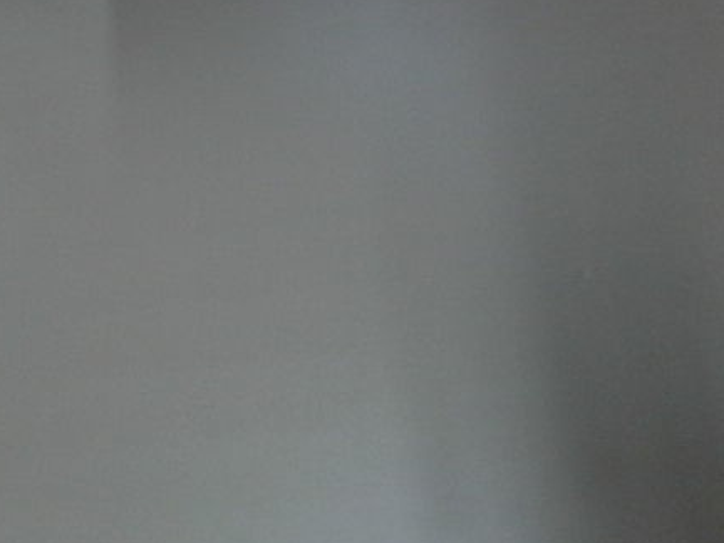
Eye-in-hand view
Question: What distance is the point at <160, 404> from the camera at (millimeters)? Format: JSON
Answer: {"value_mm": 493}

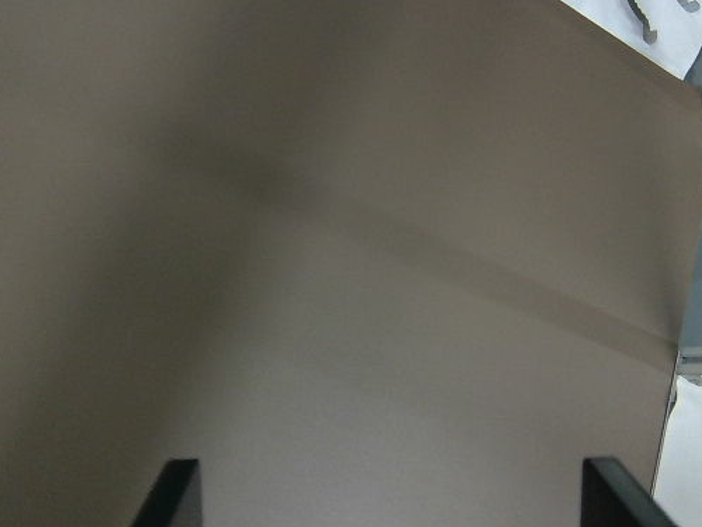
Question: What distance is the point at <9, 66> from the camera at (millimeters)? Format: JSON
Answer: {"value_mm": 454}

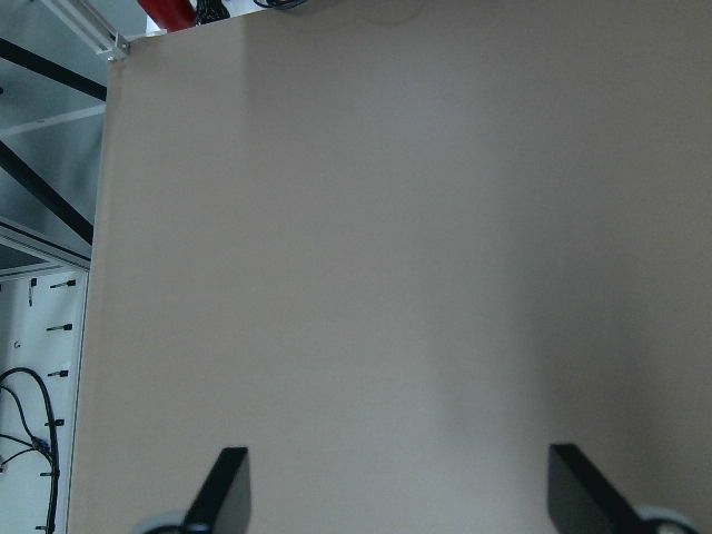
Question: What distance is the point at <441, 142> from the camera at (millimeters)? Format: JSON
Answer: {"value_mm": 521}

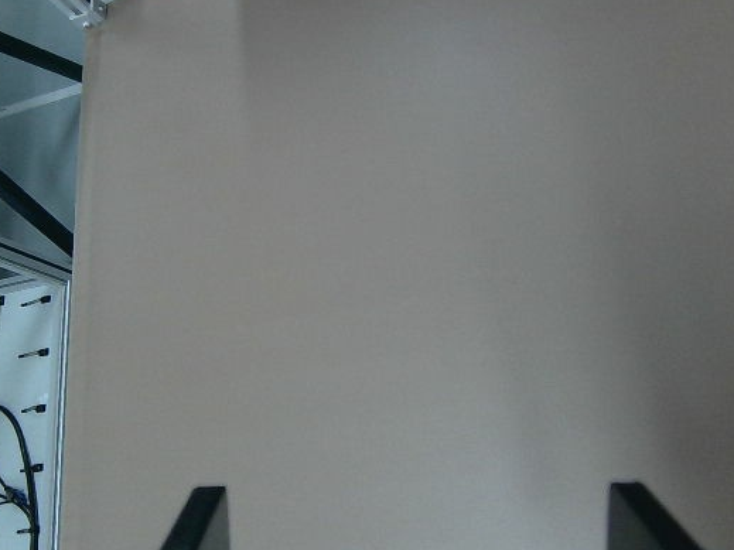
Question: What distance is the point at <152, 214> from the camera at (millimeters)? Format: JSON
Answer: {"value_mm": 624}

